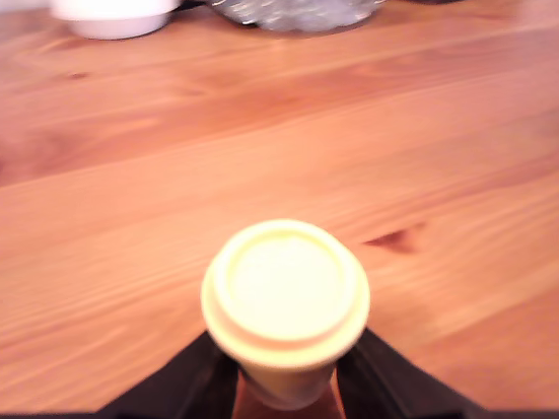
Which one's nearer, the pale cream coffee capsule near <285, 301> or the point at <112, 22>? Tell me briefly. -> The pale cream coffee capsule near <285, 301>, it seems.
The point at <357, 55> — depth (cm)? Round it. Tell me briefly. -> The depth is 32 centimeters.
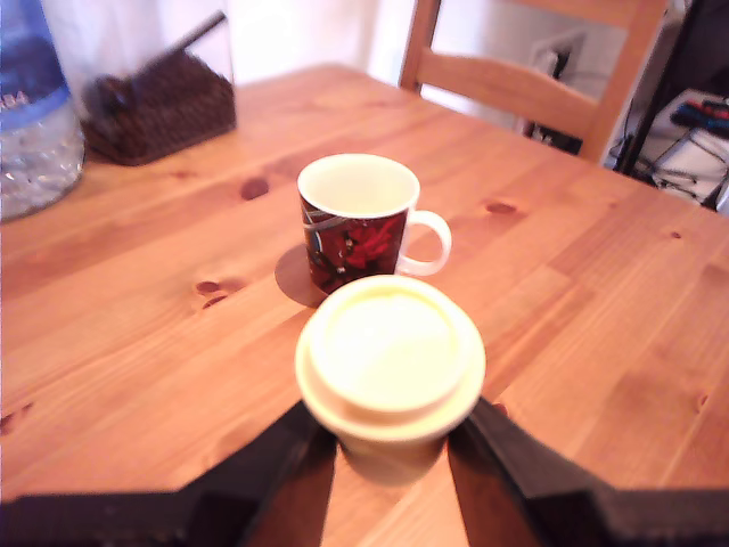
Which one's nearer, the table near <137, 342> or the cream coffee capsule near <391, 356>? Tell me briefly. -> The cream coffee capsule, it seems.
The point at <604, 138> — depth (cm)? Round it. Tell me briefly. -> The depth is 67 centimeters.
